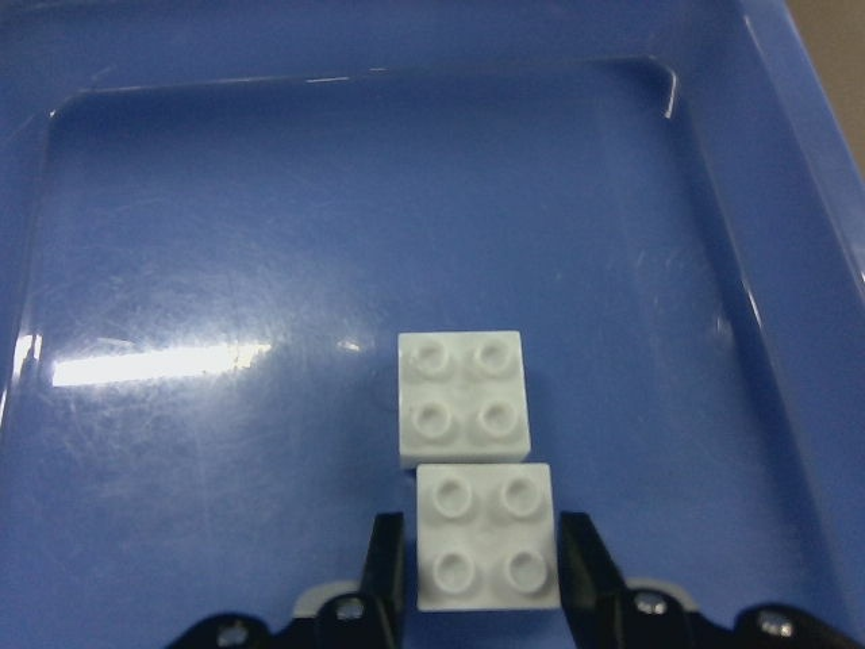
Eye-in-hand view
Query: open gripper how much for the block at (484, 514) (centimetres)?
Result: 3.1 centimetres.
